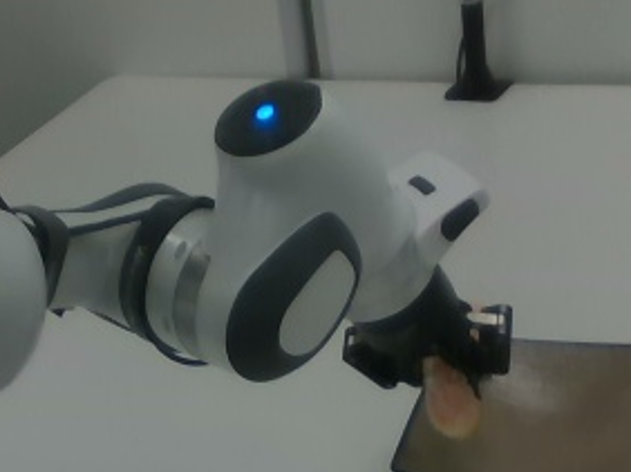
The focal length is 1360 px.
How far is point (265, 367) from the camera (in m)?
0.829
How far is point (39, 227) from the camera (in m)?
0.814
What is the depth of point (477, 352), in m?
1.030
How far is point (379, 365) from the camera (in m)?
1.043
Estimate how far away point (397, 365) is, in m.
1.058
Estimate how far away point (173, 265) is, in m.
0.836
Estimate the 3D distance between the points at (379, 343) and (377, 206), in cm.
14.1
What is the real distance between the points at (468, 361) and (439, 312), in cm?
8.6
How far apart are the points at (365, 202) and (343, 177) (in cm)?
2.9
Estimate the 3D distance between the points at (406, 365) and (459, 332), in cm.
5.8
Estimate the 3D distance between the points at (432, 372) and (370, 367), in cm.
5.3
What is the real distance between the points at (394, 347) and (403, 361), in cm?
5.8
